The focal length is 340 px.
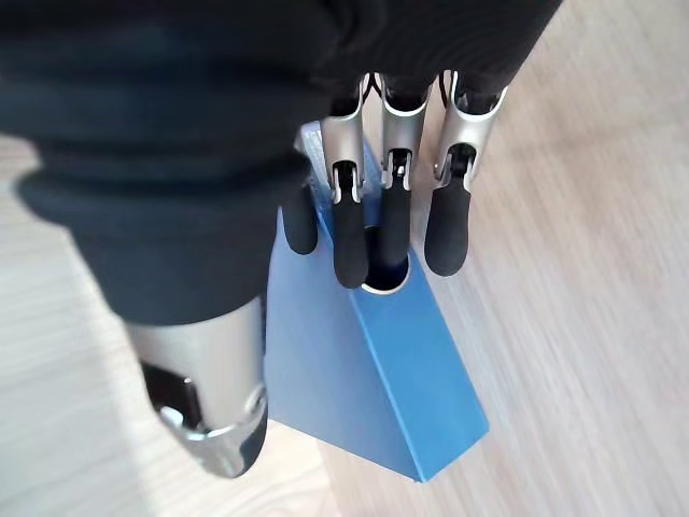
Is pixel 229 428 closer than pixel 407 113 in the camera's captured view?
Yes

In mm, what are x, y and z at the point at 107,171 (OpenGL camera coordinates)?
(-32, 15, -49)

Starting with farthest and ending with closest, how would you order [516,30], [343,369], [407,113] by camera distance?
[343,369]
[407,113]
[516,30]

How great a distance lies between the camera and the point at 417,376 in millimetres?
135

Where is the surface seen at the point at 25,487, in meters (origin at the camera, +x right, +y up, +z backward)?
(-0.275, -0.193, -0.304)

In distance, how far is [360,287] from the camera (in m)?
0.132

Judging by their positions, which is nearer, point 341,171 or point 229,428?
point 229,428

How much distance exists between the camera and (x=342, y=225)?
0.396ft

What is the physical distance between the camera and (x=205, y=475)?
1.165 feet

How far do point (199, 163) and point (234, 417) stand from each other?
0.056 metres

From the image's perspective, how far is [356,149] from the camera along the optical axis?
0.378 feet

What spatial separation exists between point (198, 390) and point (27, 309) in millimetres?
369

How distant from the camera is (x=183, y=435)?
0.247ft

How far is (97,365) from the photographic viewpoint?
33.9 cm

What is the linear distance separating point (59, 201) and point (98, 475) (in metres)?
0.385

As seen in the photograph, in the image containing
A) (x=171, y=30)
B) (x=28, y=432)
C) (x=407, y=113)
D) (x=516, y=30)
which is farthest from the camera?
(x=28, y=432)

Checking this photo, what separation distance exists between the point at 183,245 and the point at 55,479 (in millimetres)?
395

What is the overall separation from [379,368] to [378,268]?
1.52 inches

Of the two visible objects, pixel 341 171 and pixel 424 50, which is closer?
pixel 424 50

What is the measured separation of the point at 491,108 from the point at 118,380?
38.7cm

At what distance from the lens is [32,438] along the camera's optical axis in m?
0.312

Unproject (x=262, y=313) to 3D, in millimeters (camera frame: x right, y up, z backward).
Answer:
(-15, -9, -75)

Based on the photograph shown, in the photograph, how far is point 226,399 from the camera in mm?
74
